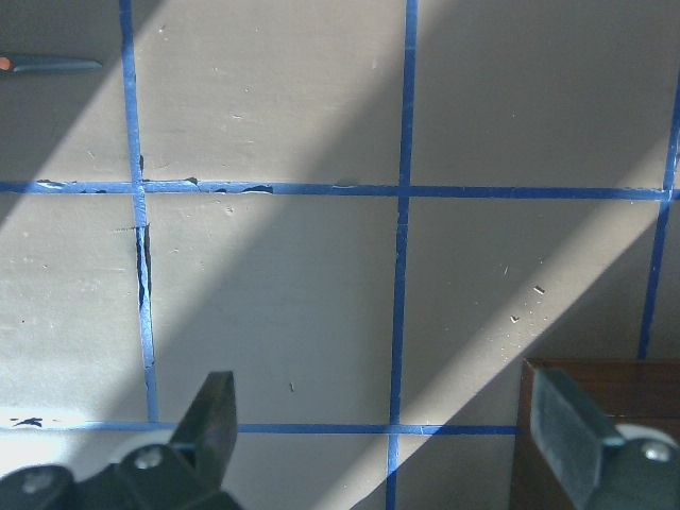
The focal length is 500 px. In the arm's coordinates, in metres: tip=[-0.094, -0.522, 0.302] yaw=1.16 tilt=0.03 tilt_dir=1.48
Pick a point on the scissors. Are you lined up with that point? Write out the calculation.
Scissors: pixel (13, 63)
Where the gripper would land: (359, 232)
Error right in the picture ≈ -0.291 m
Error up in the picture ≈ 0.150 m
Picture right, in the arm's axes = (cos(yaw), sin(yaw)) = (cos(1.16), sin(1.16)) = (0.399, 0.917)
Picture up, in the arm's axes = (-sin(yaw), cos(yaw)) = (-0.917, 0.399)
Move = error right × picture right + error up × picture up = -0.291 × (0.399, 0.917) + 0.150 × (-0.917, 0.399) = (-0.254, -0.207) m
Target = tip + move = (-0.094, -0.522) + (-0.254, -0.207) = (-0.348, -0.729) m
Distance to move = √((-0.254)² + (-0.207)²) = 0.328 m
Lined up (within 0.02 m)? 0.328 ≥ 0.02, so no
